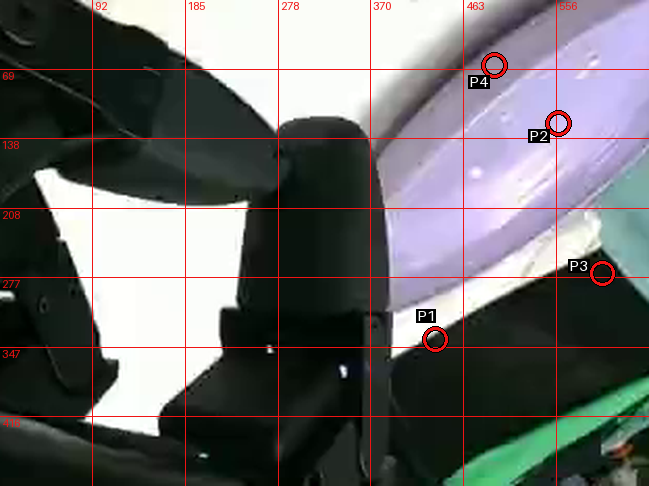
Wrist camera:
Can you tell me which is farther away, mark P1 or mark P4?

mark P1

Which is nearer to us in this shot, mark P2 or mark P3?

mark P2

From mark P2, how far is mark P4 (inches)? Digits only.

4.9

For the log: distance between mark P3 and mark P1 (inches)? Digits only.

9.5

